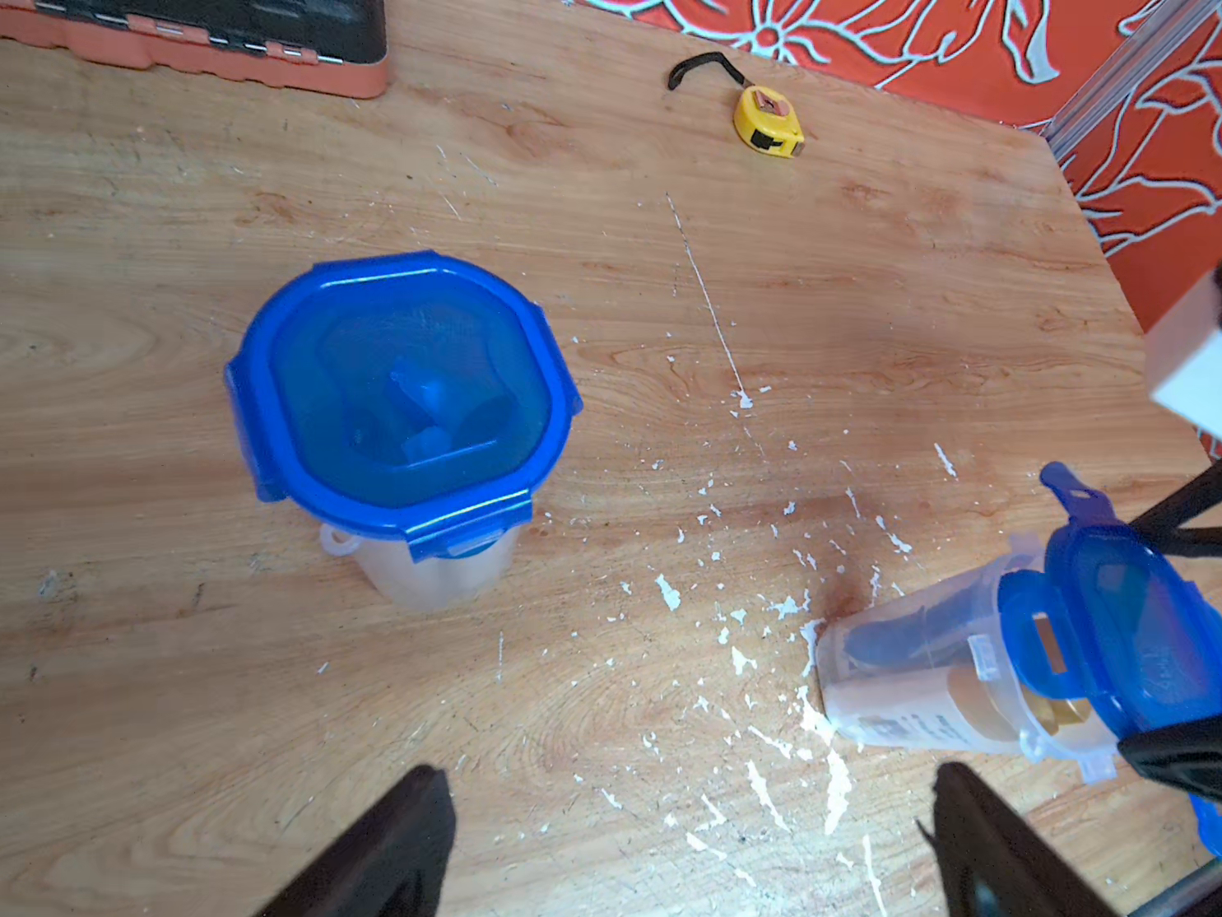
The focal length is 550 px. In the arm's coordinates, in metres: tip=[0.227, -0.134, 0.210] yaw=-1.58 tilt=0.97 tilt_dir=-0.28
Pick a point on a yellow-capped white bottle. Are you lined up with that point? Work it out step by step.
Yellow-capped white bottle: at (920, 723)
Spot straight below the gripper: (540, 772)
Offset right in the image ≈ 0.159 m
Offset up in the image ≈ 0.019 m
Image right, in the arm's axes = (cos(yaw), sin(yaw)) = (cos(-1.58), sin(-1.58)) = (-0.009, -1.000)
Image up, in the arm's axes = (-sin(yaw), cos(yaw)) = (1.000, -0.009)
Move = offset right × image right + offset up × image up = 0.159 × (-0.009, -1.000) + 0.019 × (1.000, -0.009) = (0.018, -0.159) m
New position = tip + move = (0.227, -0.134) + (0.018, -0.159) = (0.245, -0.293) m
Length of the move = √(0.018² + (-0.159)²) = 0.160 m
Lined up (within 0.02 m)? 0.160 ≥ 0.02, so no
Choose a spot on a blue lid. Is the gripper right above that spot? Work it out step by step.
Blue lid: at (1124, 632)
Spot straight below the gripper: (540, 772)
Offset right in the image ≈ 0.172 m
Offset up in the image ≈ 0.043 m
Image right, in the arm's axes = (cos(yaw), sin(yaw)) = (cos(-1.58), sin(-1.58)) = (-0.009, -1.000)
Image up, in the arm's axes = (-sin(yaw), cos(yaw)) = (1.000, -0.009)
Move = offset right × image right + offset up × image up = 0.172 × (-0.009, -1.000) + 0.043 × (1.000, -0.009) = (0.041, -0.172) m
New position = tip + move = (0.227, -0.134) + (0.041, -0.172) = (0.268, -0.306) m
Length of the move = √(0.041² + (-0.172)²) = 0.177 m
Lined up (within 0.02 m)? 0.177 ≥ 0.02, so no
